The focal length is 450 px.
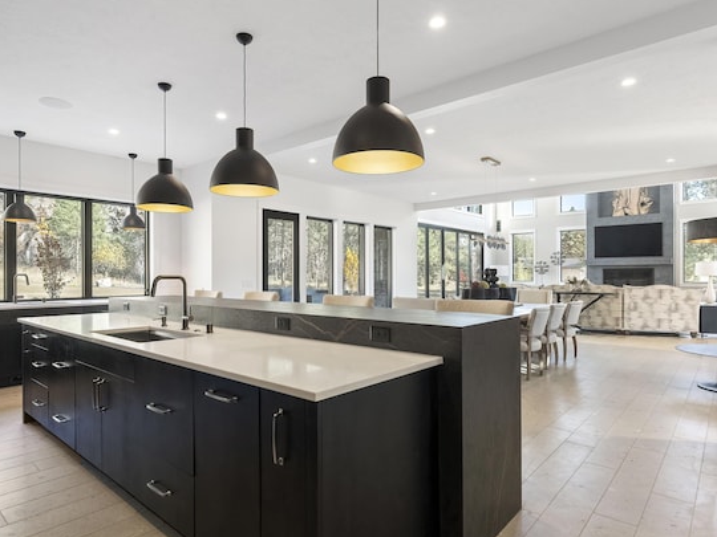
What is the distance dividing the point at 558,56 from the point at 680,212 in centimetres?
1175

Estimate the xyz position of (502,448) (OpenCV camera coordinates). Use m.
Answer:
(0.69, 0.88, 2.19)

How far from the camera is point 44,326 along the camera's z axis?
314 centimetres

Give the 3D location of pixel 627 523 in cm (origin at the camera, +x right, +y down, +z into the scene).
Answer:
(132, 126, 226)

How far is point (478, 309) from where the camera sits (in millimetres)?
3296

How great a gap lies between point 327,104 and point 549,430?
3.55 metres

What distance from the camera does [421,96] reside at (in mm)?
4200

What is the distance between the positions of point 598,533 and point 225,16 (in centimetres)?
363

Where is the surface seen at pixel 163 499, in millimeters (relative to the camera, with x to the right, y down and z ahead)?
(-918, 1088, 2041)

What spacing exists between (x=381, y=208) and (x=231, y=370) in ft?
26.8

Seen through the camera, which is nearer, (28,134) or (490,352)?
(490,352)

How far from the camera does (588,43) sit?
130 inches

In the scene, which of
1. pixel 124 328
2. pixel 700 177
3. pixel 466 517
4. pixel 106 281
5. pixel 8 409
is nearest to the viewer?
pixel 466 517

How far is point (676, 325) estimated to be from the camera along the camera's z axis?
8815 millimetres

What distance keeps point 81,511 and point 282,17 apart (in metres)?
3.16

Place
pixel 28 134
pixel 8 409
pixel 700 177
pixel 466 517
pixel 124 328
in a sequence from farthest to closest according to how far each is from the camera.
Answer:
pixel 700 177 > pixel 28 134 > pixel 8 409 > pixel 124 328 > pixel 466 517

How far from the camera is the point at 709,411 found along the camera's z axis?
4116mm

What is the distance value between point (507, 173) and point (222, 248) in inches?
189

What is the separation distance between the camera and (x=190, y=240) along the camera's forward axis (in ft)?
22.1

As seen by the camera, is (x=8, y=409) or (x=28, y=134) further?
(x=28, y=134)

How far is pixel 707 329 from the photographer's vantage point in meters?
8.80

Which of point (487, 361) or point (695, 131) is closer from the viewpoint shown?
point (487, 361)

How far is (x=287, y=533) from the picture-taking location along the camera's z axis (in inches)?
58.7
